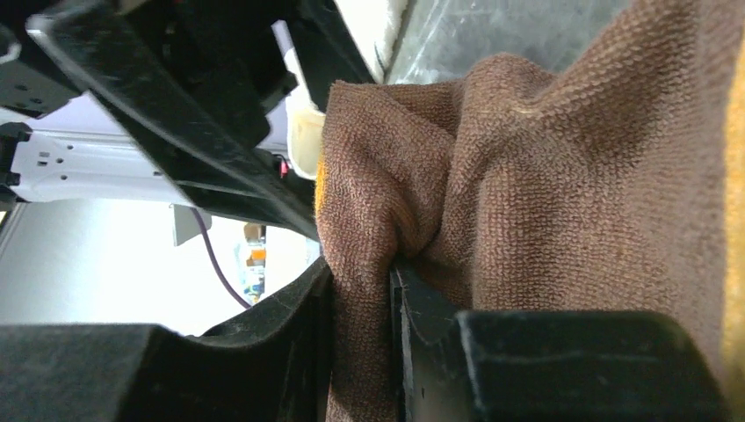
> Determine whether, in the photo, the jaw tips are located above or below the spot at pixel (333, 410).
In the photo, the jaw tips are above the spot at pixel (333, 410).
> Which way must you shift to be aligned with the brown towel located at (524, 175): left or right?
Easy: right.
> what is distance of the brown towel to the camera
10.2 centimetres or so.
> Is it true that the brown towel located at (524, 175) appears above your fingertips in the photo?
Yes.
